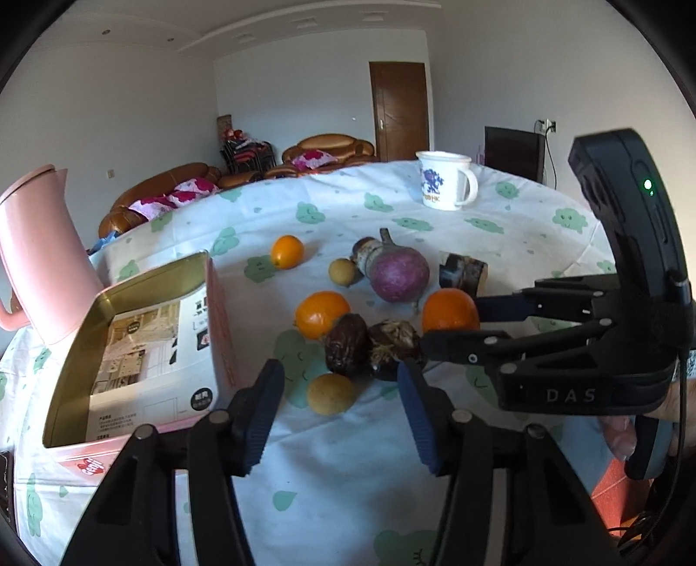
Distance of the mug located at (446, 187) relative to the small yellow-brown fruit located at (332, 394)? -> 39.2 centimeters.
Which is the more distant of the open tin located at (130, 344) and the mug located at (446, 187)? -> The mug.
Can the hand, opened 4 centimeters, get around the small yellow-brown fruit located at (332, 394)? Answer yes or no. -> Yes.
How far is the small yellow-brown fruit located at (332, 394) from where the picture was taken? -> 13.7 centimeters.
